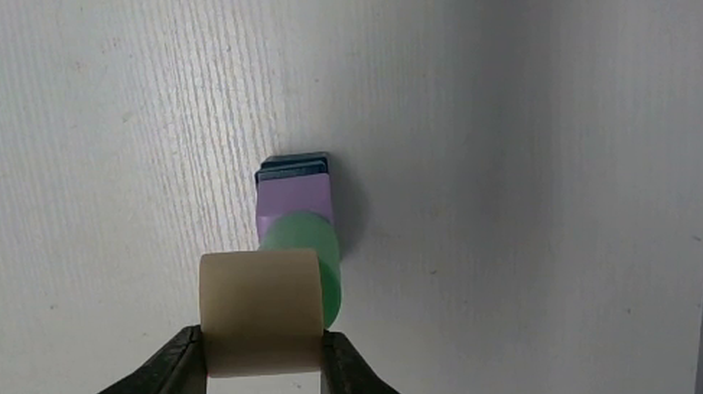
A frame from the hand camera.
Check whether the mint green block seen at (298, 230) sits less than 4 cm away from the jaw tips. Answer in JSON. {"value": false}
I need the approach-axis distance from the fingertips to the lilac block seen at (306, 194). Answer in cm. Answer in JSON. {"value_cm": 9.0}
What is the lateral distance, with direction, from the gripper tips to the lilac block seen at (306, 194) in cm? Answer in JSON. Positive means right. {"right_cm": 1.3}
